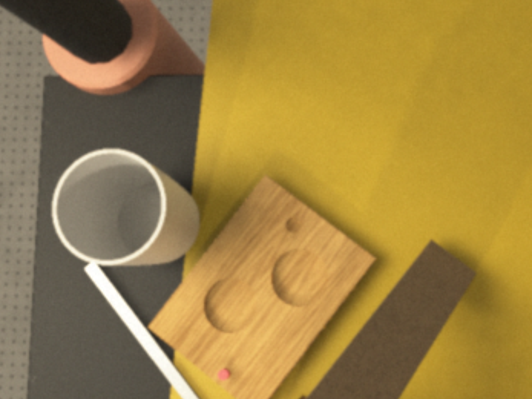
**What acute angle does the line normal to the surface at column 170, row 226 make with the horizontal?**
around 2 deg

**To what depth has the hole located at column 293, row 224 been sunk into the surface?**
around 0.005 metres

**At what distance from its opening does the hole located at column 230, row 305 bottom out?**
around 0.006 metres

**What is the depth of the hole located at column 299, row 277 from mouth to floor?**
around 0.007 metres

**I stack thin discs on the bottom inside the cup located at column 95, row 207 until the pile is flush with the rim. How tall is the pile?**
around 0.095 metres

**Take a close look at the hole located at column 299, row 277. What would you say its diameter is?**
around 0.042 metres

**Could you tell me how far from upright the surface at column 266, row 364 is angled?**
around 90 deg

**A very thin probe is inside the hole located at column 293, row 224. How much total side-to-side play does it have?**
around 0.011 metres

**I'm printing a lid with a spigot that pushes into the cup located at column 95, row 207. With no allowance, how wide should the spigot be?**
around 0.068 metres

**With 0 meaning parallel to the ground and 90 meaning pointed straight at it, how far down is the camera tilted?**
around 78 deg

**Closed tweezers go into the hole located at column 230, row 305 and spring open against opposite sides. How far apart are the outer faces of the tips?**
around 0.039 metres

